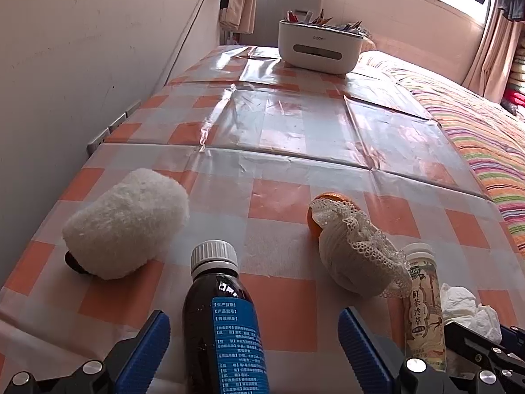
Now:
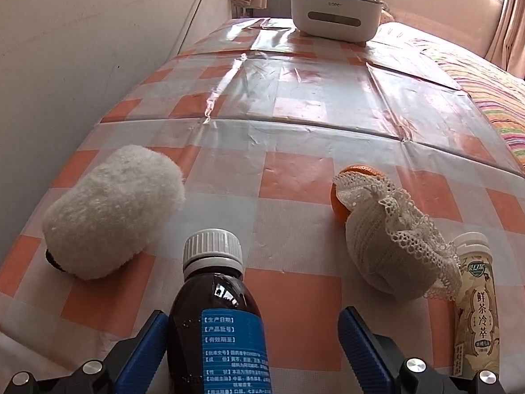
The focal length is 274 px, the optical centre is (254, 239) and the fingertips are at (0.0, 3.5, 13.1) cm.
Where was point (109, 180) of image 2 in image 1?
[130, 197]
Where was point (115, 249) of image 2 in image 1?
[135, 255]
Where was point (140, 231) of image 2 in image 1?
[156, 240]
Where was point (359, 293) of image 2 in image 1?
[330, 291]
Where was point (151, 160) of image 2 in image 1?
[164, 183]
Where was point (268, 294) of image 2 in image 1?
[257, 293]
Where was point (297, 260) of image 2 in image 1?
[280, 267]
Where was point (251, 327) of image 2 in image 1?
[249, 313]
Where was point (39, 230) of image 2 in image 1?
[59, 236]
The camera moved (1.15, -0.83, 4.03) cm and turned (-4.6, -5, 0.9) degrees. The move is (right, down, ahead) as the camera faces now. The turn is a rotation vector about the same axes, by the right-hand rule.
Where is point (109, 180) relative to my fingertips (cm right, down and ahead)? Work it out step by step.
Match in image 1: (130, 197)
Lens distortion: too large to triangulate
Depth by eye ≈ 13.7 cm
Right of the camera ≈ -8.2 cm
Down from the camera ≈ -3.4 cm
From the fingertips = (right, down, depth) - fingertips = (-8.2, -3.4, 13.7) - (0.0, 3.5, 13.1) = (-8.2, -6.9, 0.6) cm
If I closed now, would that point be between the fingertips? no
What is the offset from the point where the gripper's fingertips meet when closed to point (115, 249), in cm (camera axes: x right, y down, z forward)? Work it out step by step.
Match in image 1: (135, 255)
Lens distortion: large, but it mostly cancels out here
Without the rotation = (135, 255) rotated by (4.6, 5, -0.9) degrees = (163, 234)
Shift in x = 163 - 115 = 48 px
Pixels from centre = 163 - 254 = -91 px
Depth = (focal length * move right - pixels from centre * move ahead) / shift = (274 * 1.15 - (-91) * 4.03) / 48 = (315.1 - (-366.73)) / 48 = 681.83 / 48 = 14.2 cm
Right of the camera ≈ -7.9 cm
Down from the camera ≈ 0.6 cm
From the fingertips = (right, down, depth) - fingertips = (-7.9, 0.6, 14.2) - (0.0, 3.5, 13.1) = (-7.9, -2.9, 1.1) cm
If I closed now, would that point be between the fingertips? no
